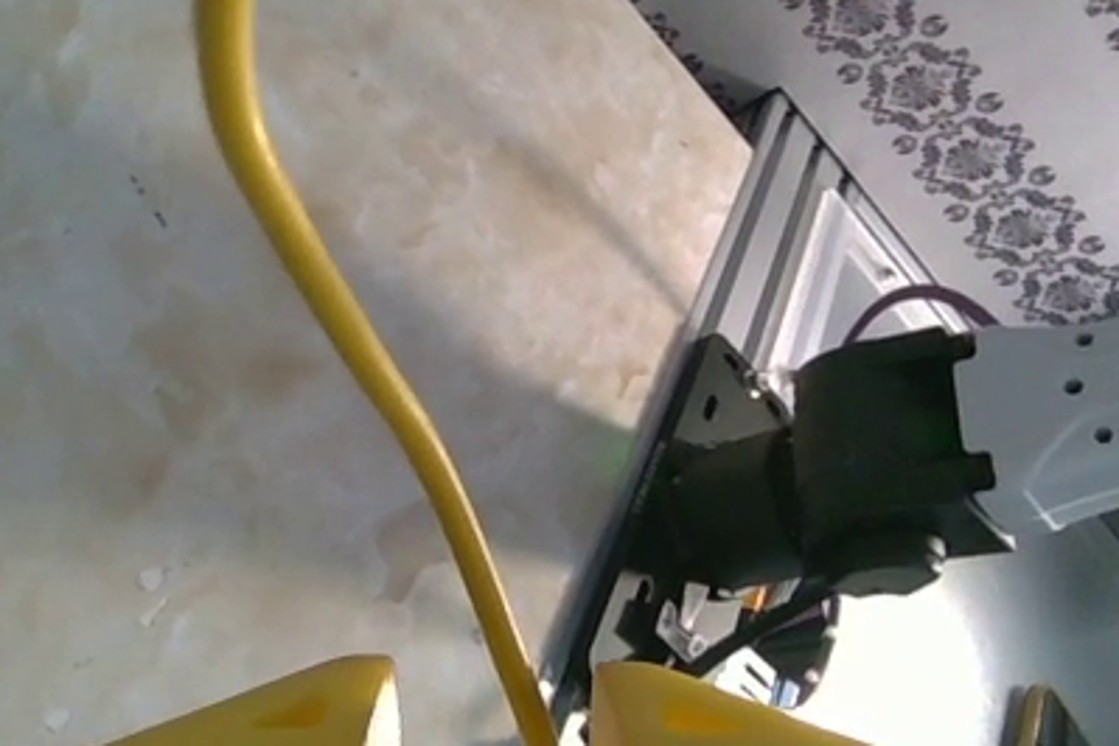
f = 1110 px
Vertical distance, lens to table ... 32.6 cm.
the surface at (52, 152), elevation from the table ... 0.0 cm.
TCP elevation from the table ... 24.9 cm.
